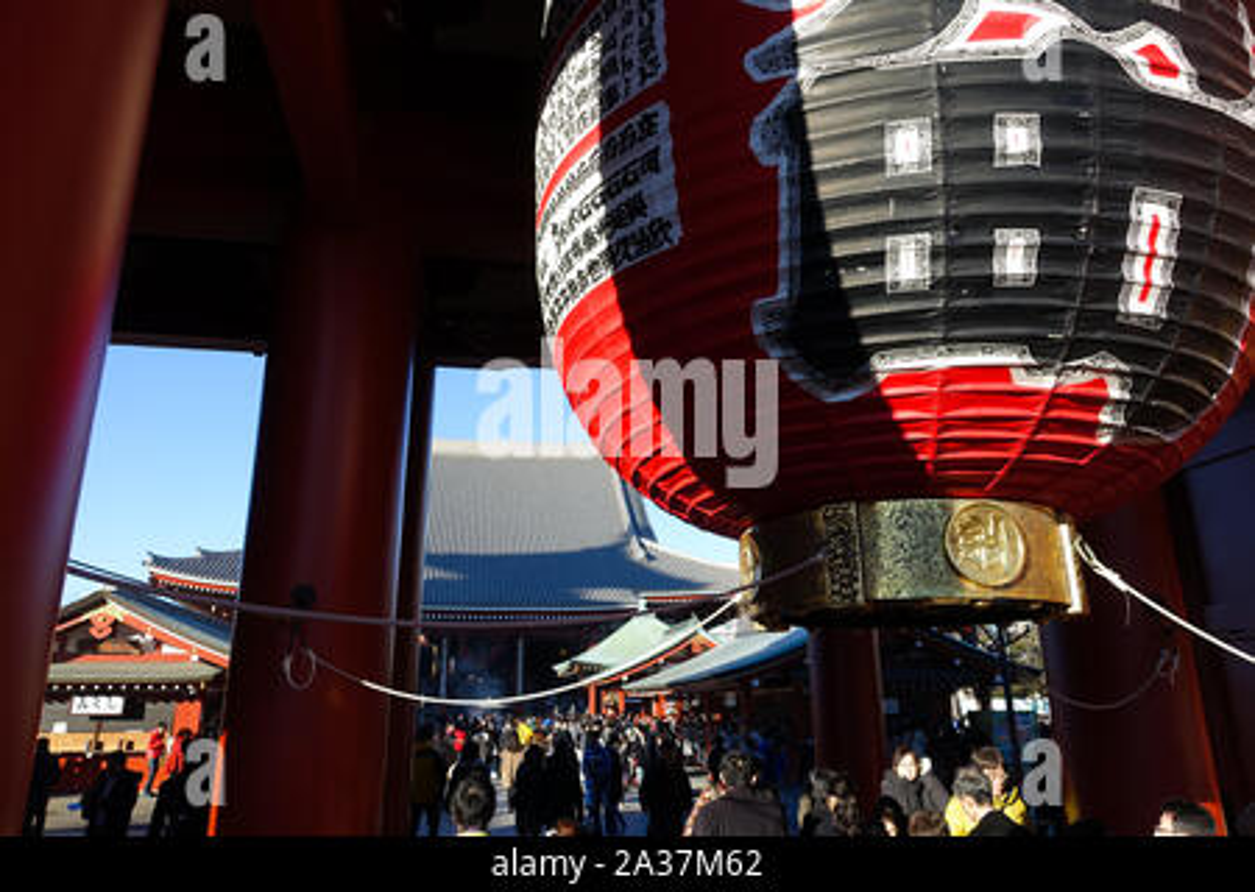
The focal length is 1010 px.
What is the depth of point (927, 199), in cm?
350.2
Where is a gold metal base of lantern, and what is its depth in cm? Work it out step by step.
Location: (913, 564)
Edge pixels: (743, 570), (1077, 561)
Span in pixels = √((1077 - 743)² + (570 - 561)²) = 334 px
Real span ≈ 123.8 cm
Distance = focal length · real span / span in pixels = 1010 · 123.8 / 334 = 374.4 cm
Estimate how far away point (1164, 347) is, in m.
3.629
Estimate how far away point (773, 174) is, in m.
3.581
